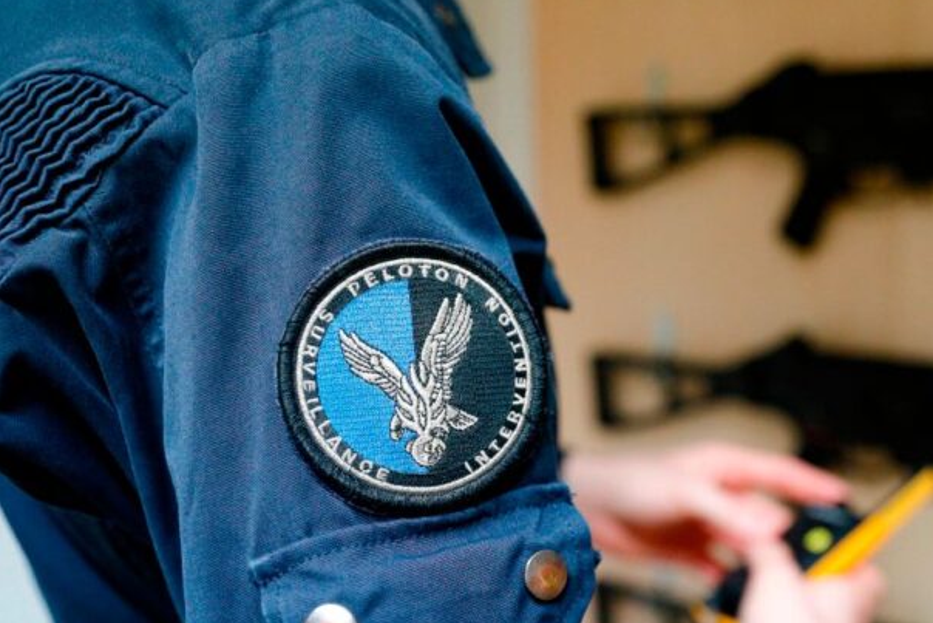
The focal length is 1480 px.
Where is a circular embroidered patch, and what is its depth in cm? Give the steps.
Location: (413, 374)
Endpoints: (407, 507), (416, 245)
Size in pixels = √((416 − 407)² + (507 − 245)²) = 262 px
Physical size ≈ 8.7 cm
Depth = focal length × physical size ÷ size in pixels = 1480 × 8.7 ÷ 262 = 49.1 cm
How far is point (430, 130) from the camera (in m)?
0.506
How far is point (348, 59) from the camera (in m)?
0.498
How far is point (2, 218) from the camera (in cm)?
52.6
